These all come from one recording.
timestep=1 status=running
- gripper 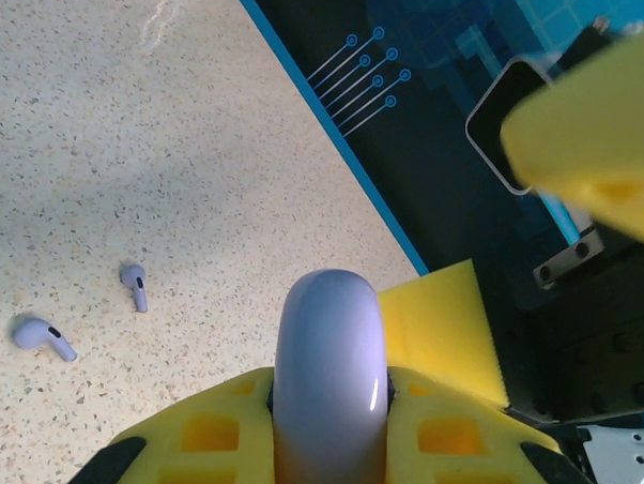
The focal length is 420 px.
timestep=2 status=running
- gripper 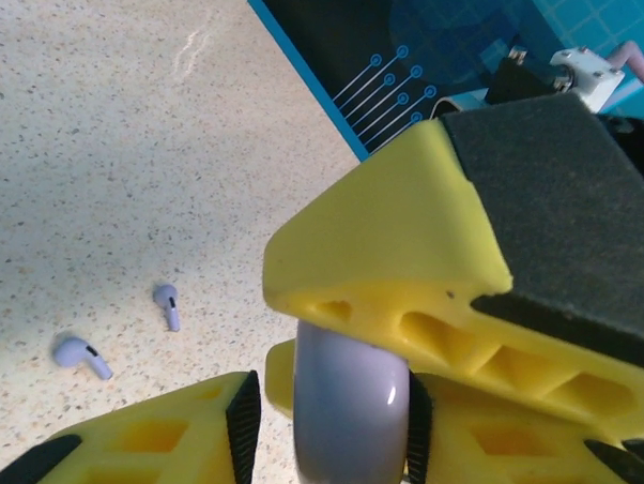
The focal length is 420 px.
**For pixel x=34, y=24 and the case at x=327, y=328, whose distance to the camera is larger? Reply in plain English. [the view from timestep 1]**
pixel x=34, y=24

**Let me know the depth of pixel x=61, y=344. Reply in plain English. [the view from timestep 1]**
It's roughly 8.9 inches from the lens.

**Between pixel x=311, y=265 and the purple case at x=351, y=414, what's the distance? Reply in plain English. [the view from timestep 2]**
Somewhere around 1.1 inches.

